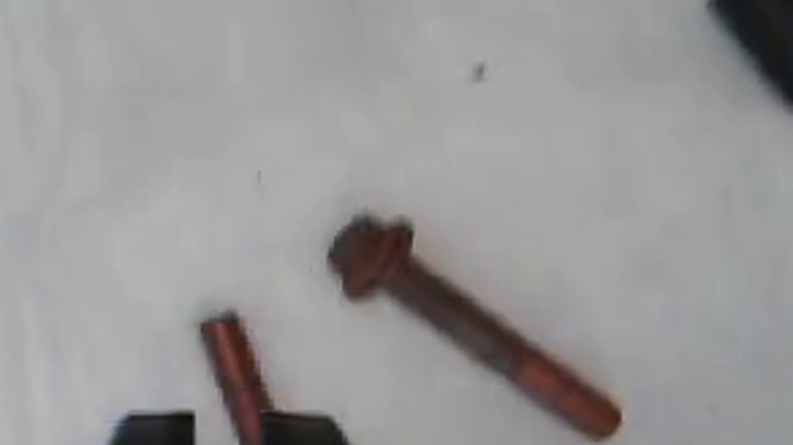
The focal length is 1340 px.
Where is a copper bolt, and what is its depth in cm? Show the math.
Pixel: (370, 253)
Edges: (338, 237), (605, 393)
Apparent size = √((605 - 338)² + (393 - 237)²) = 309 px
Physical size ≈ 7.0 cm
Distance from the camera = focal length × physical size / apparent size = 1340 × 7.0 / 309 = 30.4 cm
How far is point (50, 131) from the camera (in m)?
0.286
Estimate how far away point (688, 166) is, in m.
0.328
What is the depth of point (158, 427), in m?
0.111
